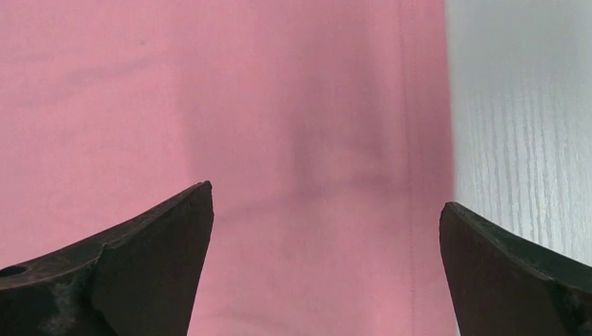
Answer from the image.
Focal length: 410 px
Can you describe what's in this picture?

A pink cloth with faint creases and a stitched edge lies flat on a pale surface, with two dark gripper fingers showing at the bottom of the view.

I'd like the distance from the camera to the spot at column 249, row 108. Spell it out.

two hundred forty-two millimetres

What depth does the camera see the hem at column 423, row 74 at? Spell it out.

two hundred eleven millimetres

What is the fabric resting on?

It is lying on a pale, whitish-grey surface.

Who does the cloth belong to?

The photo doesn't show who owns the cloth.

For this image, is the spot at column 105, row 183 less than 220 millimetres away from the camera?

no

